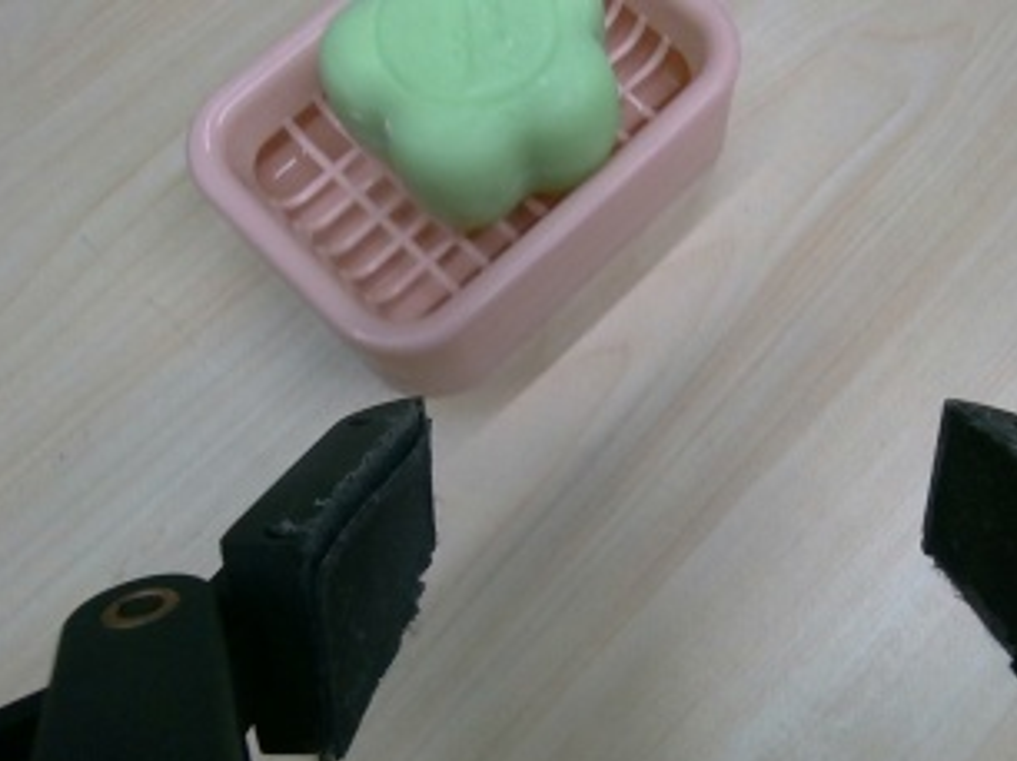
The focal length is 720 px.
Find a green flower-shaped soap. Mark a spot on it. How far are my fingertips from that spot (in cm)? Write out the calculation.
Where the fingertips would meet: at (680, 447), depth ≈ 11.4 cm
Green flower-shaped soap: at (476, 94), depth ≈ 14.8 cm
Ahead = object depth - fingertip depth = 14.8 - 11.4 = 3.4 cm
Right of the fingertips ≈ -3.9 cm
Down from the fingertips ≈ -7.0 cm
Total distance = √(ahead² + right² + down²) = √(3.4² + (-3.9)² + (-7.0)²) = 8.7 cm
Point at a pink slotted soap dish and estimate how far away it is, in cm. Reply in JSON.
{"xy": [397, 300], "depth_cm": 17.9}
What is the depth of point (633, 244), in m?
0.197
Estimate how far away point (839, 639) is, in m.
0.177
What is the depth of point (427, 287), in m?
0.180
